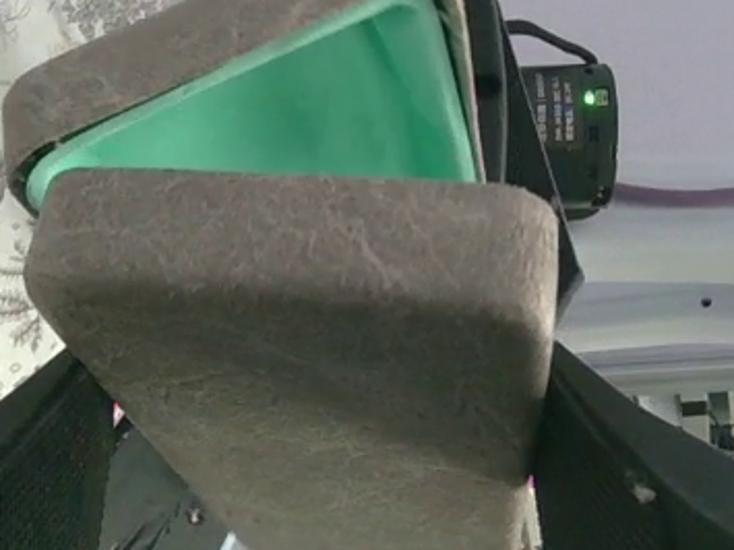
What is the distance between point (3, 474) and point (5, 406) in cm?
2.0

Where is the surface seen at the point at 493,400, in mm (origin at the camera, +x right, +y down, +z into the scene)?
(16, 16, 115)

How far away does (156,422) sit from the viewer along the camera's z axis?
0.143 meters

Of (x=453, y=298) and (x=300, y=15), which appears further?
(x=300, y=15)

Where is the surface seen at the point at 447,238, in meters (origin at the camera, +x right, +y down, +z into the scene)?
(0.009, -0.004, 0.101)

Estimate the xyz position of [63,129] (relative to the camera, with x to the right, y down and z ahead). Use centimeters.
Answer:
(-5.0, -2.4, 14.5)

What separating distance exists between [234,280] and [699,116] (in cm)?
74.9

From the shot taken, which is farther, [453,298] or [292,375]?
[292,375]

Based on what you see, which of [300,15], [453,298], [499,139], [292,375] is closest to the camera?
[453,298]

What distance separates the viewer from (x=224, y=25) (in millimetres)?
151

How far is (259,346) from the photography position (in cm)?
11.4

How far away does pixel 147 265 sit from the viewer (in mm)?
104

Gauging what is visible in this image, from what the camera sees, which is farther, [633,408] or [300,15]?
[300,15]

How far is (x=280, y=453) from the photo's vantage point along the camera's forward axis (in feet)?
0.482

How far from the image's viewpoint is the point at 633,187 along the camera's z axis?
40.1 centimetres

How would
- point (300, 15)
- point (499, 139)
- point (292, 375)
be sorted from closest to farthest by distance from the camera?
1. point (292, 375)
2. point (300, 15)
3. point (499, 139)

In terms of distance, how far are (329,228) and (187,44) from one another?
0.209 ft

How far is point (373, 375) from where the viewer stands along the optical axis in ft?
0.380

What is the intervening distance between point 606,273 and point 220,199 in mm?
334

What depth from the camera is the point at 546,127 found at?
33.3 centimetres

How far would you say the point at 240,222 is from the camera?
0.105 metres

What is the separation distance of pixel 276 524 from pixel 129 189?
10.0 cm
